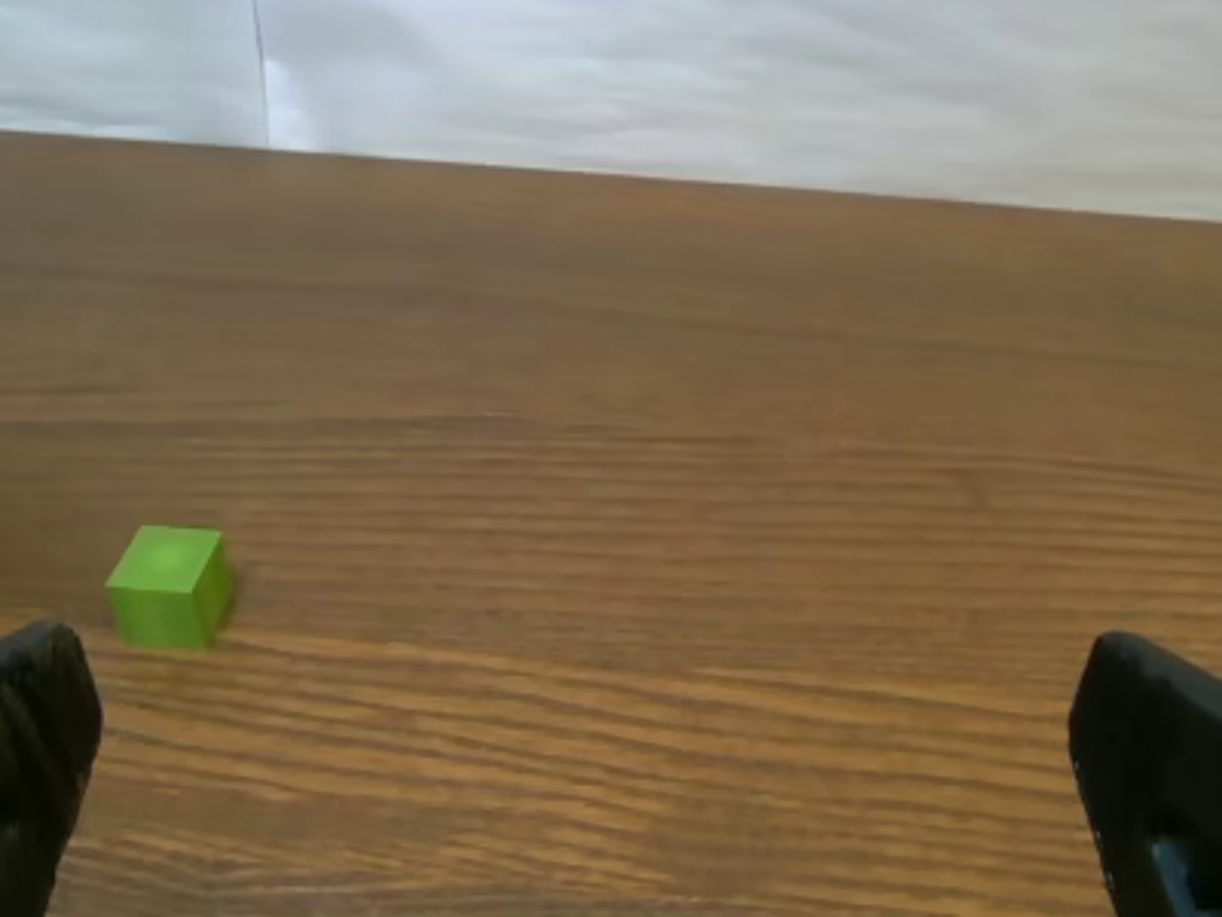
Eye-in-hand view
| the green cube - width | 0.035 m |
